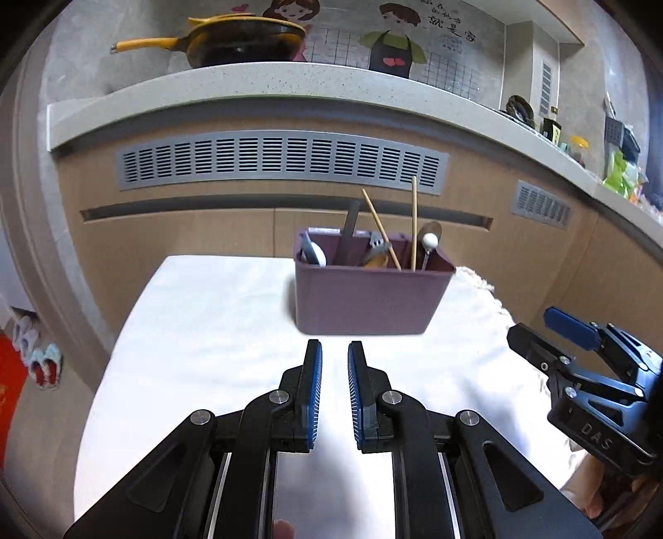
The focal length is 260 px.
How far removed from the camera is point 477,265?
52.6cm

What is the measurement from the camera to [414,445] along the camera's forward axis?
0.05 metres

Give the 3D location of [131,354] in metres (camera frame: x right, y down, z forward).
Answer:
(-0.255, 0.094, 0.239)

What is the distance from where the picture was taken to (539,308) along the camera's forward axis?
2.225 feet

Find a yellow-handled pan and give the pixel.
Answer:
(245, 35)

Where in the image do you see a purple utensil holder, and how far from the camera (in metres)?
(365, 300), 0.286 metres

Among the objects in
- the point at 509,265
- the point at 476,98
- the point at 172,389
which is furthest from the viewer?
the point at 476,98

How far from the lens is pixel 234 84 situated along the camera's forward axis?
25.8 centimetres

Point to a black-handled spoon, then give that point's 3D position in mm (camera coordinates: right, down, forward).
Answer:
(347, 236), at (18, -53, 307)

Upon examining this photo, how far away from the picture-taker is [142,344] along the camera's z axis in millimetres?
256

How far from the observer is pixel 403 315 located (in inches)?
12.08

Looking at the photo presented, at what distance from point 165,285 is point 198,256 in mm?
97

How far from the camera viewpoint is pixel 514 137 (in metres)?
0.33

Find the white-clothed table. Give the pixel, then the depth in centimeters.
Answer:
(216,331), 29.8 centimeters

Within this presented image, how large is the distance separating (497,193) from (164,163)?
63.0 cm

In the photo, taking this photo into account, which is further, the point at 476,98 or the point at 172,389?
the point at 476,98

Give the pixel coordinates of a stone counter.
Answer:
(265, 81)

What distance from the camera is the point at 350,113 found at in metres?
0.33

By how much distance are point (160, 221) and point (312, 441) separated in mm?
466

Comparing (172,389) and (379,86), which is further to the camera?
(379,86)

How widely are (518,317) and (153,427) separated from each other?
0.94 metres

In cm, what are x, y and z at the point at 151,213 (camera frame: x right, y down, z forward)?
(-33.8, -12.5, 37.6)
